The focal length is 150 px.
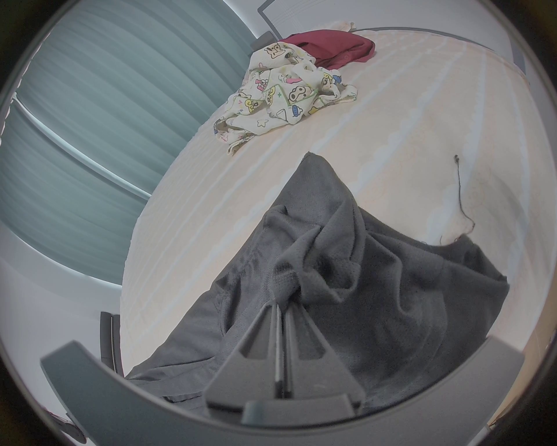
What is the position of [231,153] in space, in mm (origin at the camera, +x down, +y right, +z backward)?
(-149, -101, -298)

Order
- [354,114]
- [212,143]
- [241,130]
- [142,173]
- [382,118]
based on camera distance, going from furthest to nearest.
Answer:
[142,173], [212,143], [241,130], [354,114], [382,118]

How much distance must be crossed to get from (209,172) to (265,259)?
30.4 centimetres

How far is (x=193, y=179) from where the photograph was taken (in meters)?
0.400

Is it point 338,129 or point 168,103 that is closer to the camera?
point 338,129

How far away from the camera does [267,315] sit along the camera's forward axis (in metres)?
0.071

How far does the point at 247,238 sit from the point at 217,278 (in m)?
0.065

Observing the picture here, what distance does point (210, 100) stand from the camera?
40.37 inches

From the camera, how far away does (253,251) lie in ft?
0.483

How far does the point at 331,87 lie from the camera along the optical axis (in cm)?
17.3

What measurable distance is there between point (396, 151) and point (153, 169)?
5.443 ft

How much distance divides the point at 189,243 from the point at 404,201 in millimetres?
322

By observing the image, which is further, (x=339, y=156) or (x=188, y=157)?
(x=188, y=157)

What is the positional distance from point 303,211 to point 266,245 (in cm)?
4.7

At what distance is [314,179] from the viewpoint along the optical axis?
5.58 inches

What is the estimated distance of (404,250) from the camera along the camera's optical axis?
0.083m

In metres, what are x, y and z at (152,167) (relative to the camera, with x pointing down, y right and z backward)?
(-0.513, -1.159, -1.077)

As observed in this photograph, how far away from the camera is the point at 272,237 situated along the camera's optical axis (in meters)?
0.141

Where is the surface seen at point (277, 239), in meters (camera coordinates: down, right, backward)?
(0.015, -0.001, -0.137)

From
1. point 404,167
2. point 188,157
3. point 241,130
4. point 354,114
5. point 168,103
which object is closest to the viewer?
point 404,167

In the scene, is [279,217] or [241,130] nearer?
[279,217]

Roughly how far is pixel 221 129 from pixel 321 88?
22.6 cm

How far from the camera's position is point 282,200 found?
0.158 metres
